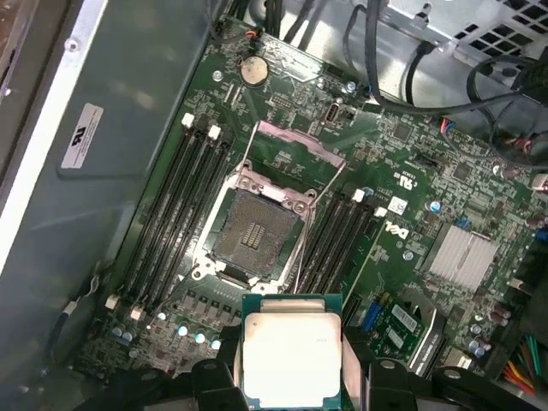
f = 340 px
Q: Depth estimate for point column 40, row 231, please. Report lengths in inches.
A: 6 inches
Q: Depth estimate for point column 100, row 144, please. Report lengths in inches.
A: 7 inches
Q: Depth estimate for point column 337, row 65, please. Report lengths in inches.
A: 11 inches
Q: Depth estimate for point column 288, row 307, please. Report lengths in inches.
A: 6 inches
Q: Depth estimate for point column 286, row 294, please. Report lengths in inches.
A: 6 inches
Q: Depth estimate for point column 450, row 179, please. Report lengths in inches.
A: 11 inches
